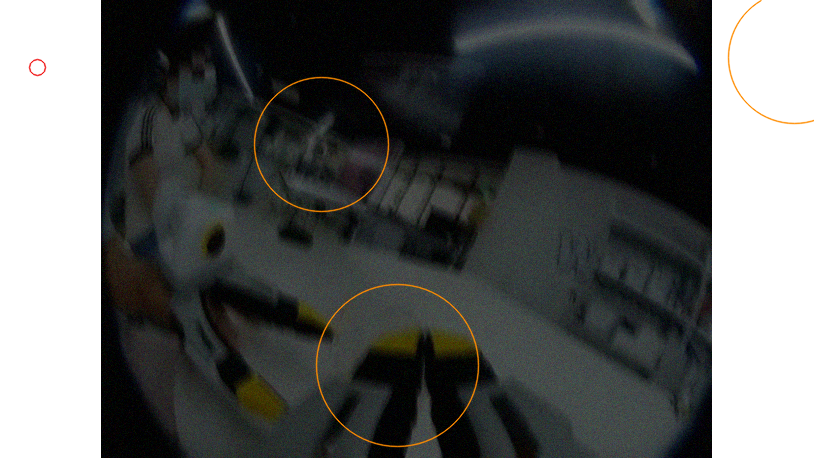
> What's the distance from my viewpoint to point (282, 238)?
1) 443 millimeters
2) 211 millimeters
1) 443 millimeters
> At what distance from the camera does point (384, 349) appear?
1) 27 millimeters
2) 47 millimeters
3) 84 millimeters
3) 84 millimeters
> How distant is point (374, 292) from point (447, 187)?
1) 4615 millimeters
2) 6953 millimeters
1) 4615 millimeters
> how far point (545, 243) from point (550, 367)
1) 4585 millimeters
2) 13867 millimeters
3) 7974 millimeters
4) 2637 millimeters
4) 2637 millimeters
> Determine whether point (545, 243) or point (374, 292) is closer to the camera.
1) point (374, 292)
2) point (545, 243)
1) point (374, 292)
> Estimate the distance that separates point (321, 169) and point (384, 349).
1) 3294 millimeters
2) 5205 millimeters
2) 5205 millimeters
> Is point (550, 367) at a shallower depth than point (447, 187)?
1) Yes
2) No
1) Yes
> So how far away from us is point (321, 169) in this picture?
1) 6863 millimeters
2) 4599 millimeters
2) 4599 millimeters
